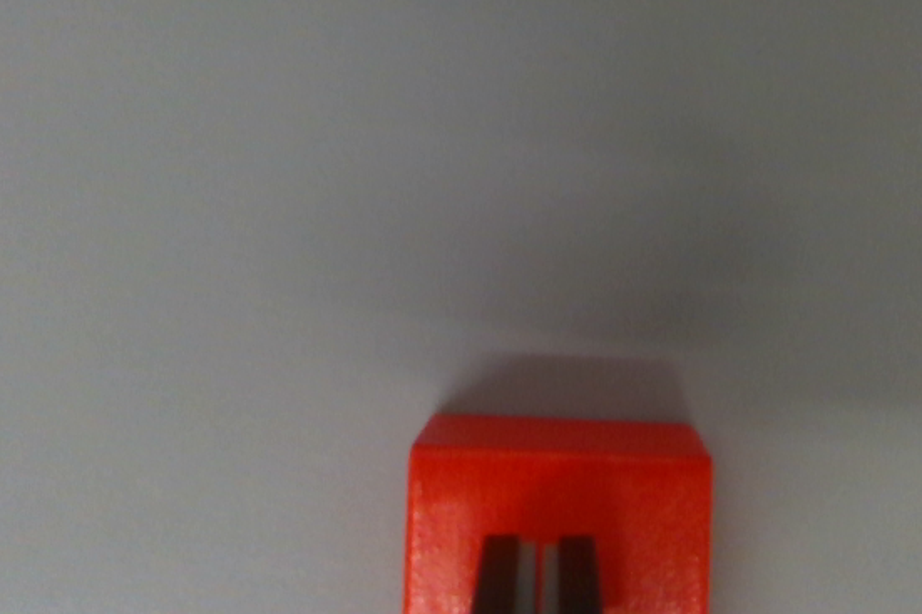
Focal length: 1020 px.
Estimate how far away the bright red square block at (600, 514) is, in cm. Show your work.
True size ~ 4.3 cm
Opposite edges: (409, 514), (710, 514)
Size in the image = 710 - 409 = 301 px
Depth = focal length * true size / size in the image = 1020 * 4.3 / 301 = 14.6 cm
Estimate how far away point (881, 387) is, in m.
0.162
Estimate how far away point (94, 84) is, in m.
0.163
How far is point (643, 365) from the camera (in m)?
0.163
